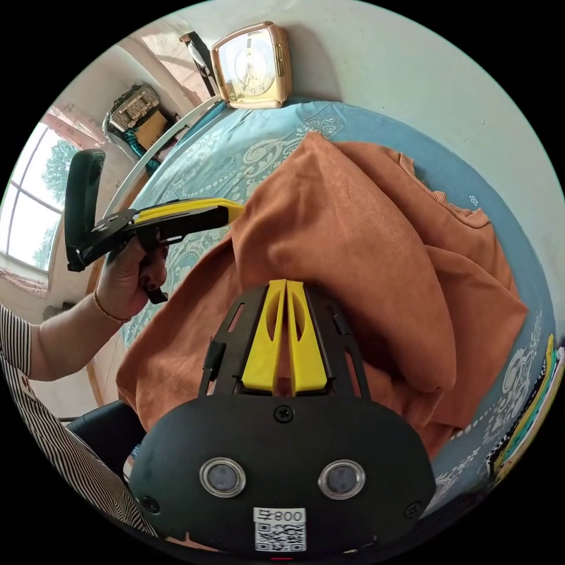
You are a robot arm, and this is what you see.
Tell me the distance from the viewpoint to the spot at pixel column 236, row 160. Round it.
Around 39 centimeters.

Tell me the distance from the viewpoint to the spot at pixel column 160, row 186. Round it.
Around 50 centimeters.

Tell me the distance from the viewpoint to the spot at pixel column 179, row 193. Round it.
Around 44 centimeters.

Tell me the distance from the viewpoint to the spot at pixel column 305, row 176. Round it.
Around 26 centimeters.

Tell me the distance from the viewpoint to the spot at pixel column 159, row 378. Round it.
Around 30 centimeters.

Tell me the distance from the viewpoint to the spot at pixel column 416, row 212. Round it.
Around 19 centimeters.

